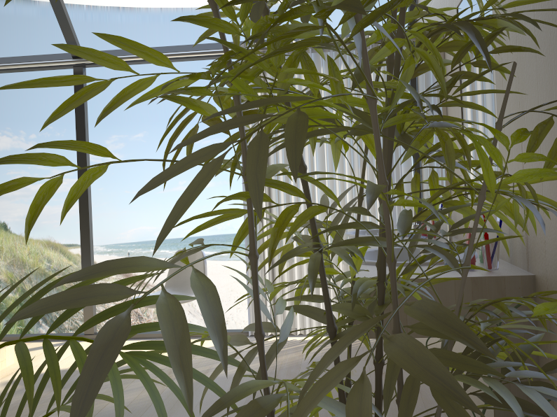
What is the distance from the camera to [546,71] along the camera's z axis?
1.60 meters

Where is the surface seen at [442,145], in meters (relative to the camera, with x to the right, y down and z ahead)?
(0.20, -0.08, 0.74)

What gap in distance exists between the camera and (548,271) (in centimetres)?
168

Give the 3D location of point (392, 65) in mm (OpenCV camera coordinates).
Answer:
(144, -182, 778)

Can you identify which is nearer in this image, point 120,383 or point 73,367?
point 120,383

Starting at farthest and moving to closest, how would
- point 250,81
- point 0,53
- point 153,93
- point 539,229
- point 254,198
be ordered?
point 0,53, point 539,229, point 153,93, point 250,81, point 254,198

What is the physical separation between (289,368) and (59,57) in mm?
2847

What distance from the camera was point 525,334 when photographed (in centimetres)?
181

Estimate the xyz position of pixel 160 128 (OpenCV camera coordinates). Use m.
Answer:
(-2.81, -1.91, 14.71)

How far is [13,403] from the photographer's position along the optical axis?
329 centimetres

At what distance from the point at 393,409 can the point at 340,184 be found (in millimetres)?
1809

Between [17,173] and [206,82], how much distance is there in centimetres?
473

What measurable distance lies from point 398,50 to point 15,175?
14.2m

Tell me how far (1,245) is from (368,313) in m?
14.0

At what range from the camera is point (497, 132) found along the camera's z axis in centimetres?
52

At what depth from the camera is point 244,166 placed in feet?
2.25

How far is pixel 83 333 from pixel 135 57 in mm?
2098

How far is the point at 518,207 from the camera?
31.9 inches

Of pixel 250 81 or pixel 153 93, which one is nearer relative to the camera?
pixel 250 81

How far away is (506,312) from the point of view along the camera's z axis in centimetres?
74

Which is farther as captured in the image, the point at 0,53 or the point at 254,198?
the point at 0,53

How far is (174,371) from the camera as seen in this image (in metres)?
0.48

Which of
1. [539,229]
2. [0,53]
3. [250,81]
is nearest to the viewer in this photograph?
[250,81]
